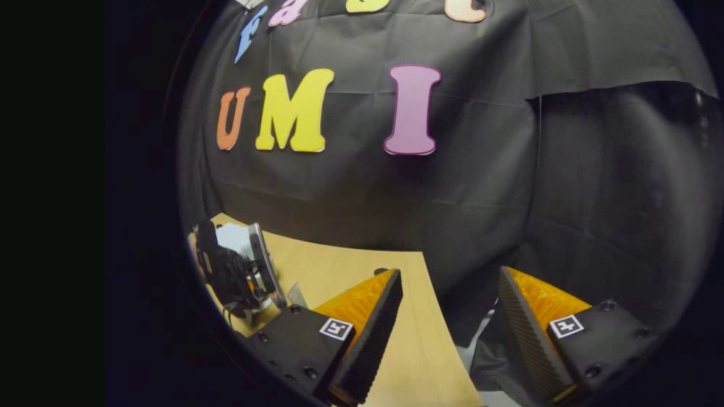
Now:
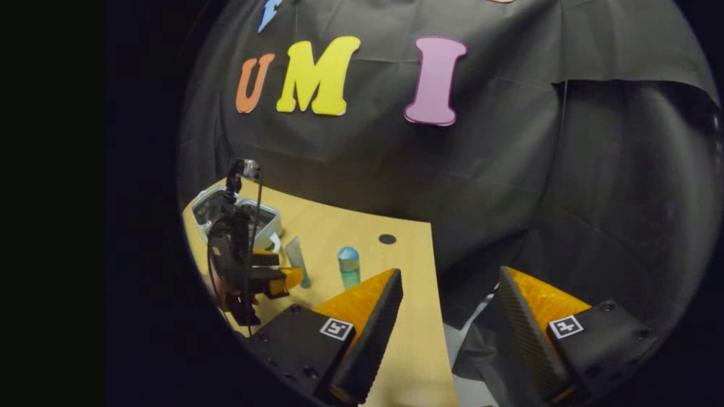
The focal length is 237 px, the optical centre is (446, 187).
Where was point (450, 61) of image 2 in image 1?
[425, 89]
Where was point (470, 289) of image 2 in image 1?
[471, 306]
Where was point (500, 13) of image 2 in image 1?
[470, 34]
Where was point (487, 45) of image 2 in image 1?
[460, 68]
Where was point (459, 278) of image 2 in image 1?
[459, 301]
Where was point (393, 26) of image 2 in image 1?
[366, 55]
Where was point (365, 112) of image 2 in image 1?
[345, 147]
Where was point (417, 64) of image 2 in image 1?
[392, 94]
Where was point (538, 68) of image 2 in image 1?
[510, 87]
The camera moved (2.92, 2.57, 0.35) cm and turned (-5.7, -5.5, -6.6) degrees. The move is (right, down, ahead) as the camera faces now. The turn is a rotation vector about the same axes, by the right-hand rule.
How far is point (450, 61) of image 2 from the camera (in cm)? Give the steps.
Same point in image 1: (425, 89)
Lens distortion: too large to triangulate
Depth by eye ≈ 67.0 cm
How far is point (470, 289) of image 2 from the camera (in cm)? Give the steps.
Same point in image 1: (471, 306)
Lens distortion: too large to triangulate
Depth by eye ≈ 96.5 cm
